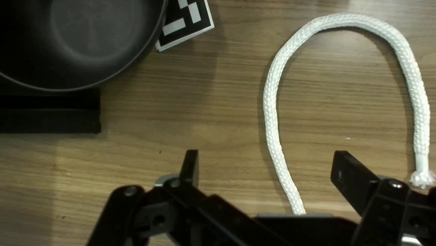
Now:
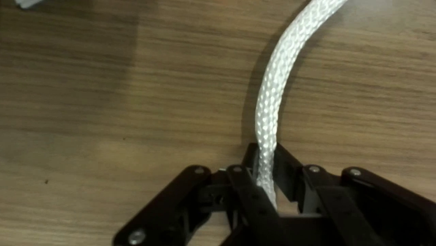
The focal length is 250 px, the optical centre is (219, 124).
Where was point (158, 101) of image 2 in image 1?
[227, 98]
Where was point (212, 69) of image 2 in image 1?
[258, 78]
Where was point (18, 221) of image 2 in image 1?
[140, 180]
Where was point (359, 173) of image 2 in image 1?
on the gripper
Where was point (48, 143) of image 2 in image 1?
[163, 127]
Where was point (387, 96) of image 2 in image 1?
[360, 88]
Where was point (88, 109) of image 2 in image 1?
[187, 105]
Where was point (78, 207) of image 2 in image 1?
[177, 169]
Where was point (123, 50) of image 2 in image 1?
[209, 70]
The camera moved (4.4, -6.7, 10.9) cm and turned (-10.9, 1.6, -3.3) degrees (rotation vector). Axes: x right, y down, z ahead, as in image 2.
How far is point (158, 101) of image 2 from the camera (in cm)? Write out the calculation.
Same point in image 1: (227, 98)
Lens distortion: small
With the camera's turn undone = (227, 98) rotated by (10.9, -1.6, 3.3) degrees = (223, 49)
Parallax in x = 223 − 158 = 65 px
Pixels from centre = 223 − 219 = 4 px
Depth = (focal length × move right − pixels from centre × move ahead) / parallax = (250 × 4.4 − 4 × 10.9) / 65 = (1100 − 43.6) / 65 = 1056.4 / 65 = 16.3 cm
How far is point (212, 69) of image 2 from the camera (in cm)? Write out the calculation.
Same point in image 1: (258, 78)
Lens distortion: small
With the camera's turn undone = (258, 78) rotated by (10.9, -1.6, 3.3) degrees = (257, 29)
Parallax in x = 257 − 212 = 45 px
Pixels from centre = 257 − 219 = 38 px
Depth = (focal length × move right − pixels from centre × move ahead) / parallax = (250 × 4.4 − 38 × 10.9) / 45 = (1100 − 414.2) / 45 = 685.8 / 45 = 15.2 cm
